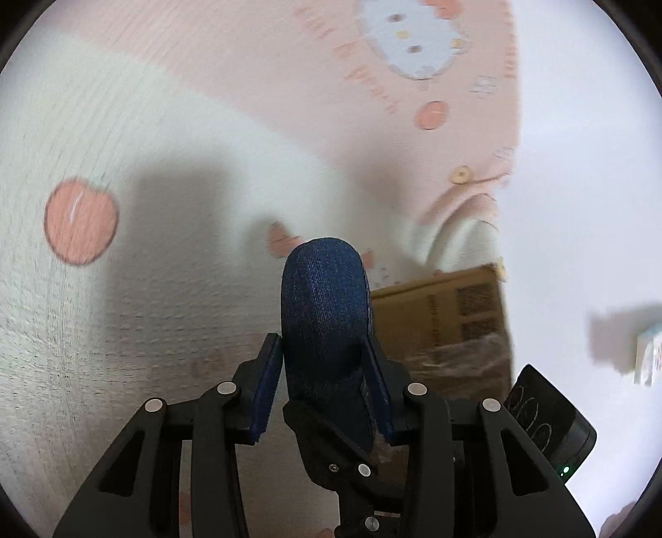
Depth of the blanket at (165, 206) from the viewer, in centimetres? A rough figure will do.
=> The depth is 16 cm.
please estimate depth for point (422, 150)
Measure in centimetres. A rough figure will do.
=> 40 cm from the camera.
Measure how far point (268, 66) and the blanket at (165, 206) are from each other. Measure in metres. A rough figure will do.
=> Just about 0.18 m.
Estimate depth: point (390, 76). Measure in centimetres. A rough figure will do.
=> Around 26 cm.
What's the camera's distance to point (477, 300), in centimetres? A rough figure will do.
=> 22 cm.
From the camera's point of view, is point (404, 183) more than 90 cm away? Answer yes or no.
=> No.
